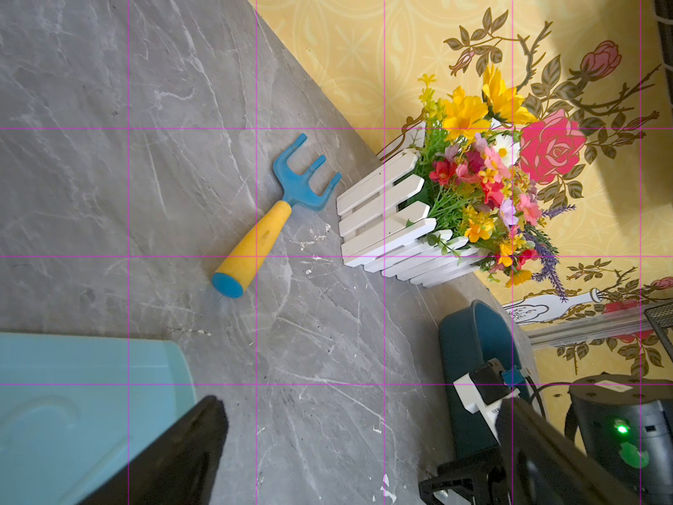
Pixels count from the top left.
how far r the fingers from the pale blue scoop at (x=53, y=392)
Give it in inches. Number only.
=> 6.1
